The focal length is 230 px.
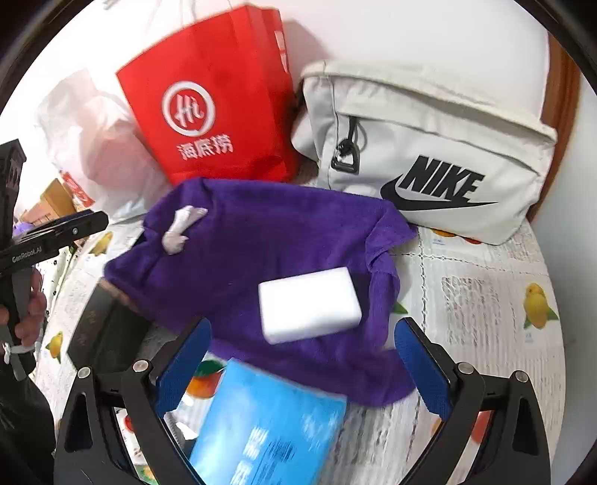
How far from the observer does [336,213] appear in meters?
0.267

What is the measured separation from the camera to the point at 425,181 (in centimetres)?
20.7

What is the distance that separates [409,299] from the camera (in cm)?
21.2

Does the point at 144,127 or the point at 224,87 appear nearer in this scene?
the point at 224,87

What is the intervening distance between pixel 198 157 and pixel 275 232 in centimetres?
17.4

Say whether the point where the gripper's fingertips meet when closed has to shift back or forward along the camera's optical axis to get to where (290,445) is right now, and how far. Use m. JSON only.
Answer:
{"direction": "back", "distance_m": 0.025}

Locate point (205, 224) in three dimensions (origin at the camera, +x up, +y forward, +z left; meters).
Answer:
(0.042, 0.311, 0.143)

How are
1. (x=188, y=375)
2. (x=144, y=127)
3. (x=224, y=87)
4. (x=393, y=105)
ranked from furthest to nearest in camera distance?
(x=144, y=127) > (x=224, y=87) > (x=393, y=105) > (x=188, y=375)

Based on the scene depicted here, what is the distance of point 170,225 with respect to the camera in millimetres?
311

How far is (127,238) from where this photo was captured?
334 mm

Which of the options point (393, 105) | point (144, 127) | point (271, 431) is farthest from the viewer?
point (144, 127)

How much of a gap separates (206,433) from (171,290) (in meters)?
0.183

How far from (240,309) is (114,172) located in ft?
1.070

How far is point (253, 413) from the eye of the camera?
119 mm

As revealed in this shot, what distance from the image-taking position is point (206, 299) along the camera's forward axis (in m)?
0.236

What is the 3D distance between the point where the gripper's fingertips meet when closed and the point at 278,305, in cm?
6.3

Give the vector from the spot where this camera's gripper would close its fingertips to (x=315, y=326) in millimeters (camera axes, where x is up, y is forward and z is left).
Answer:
(-21, 46, -8)

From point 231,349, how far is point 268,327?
0.038m

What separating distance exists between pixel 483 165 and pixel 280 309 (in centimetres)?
25.0

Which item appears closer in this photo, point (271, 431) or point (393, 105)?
point (271, 431)

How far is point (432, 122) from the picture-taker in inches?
6.90

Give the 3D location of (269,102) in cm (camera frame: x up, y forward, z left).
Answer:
(17.9, 22.8, 4.0)

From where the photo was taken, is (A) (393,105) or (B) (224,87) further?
(B) (224,87)

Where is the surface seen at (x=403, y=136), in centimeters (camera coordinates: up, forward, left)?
(11.6, 19.0, -9.9)

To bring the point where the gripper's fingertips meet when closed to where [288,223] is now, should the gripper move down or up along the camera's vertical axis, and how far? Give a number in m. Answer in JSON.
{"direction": "up", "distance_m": 0.075}

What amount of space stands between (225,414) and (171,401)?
0.082m

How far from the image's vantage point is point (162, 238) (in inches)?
11.37
